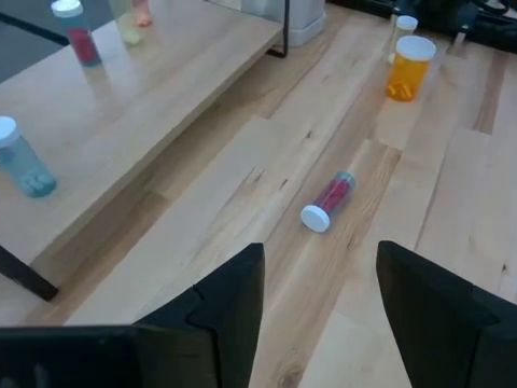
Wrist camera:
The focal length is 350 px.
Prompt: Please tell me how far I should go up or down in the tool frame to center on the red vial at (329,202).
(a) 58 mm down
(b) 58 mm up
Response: (a)

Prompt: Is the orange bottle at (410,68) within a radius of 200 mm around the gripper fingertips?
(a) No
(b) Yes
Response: (a)

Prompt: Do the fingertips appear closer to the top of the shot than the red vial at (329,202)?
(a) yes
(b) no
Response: (b)

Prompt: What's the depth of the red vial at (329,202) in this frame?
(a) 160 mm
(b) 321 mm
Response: (b)

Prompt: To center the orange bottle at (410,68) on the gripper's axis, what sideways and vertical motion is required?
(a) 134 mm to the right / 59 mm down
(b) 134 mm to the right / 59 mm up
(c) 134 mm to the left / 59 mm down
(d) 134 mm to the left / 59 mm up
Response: (b)

